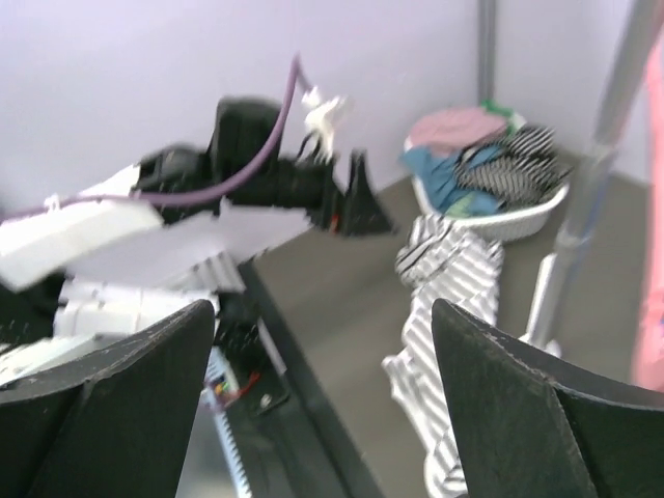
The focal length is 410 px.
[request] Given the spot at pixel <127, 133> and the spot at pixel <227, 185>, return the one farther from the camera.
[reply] The spot at pixel <127, 133>.
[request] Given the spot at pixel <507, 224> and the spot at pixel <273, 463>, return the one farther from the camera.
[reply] The spot at pixel <507, 224>.
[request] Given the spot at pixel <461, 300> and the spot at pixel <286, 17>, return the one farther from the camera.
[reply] The spot at pixel <286, 17>.
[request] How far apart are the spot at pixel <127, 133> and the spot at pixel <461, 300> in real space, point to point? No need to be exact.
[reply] About 24in.
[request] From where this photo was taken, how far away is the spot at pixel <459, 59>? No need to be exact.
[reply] About 36in.
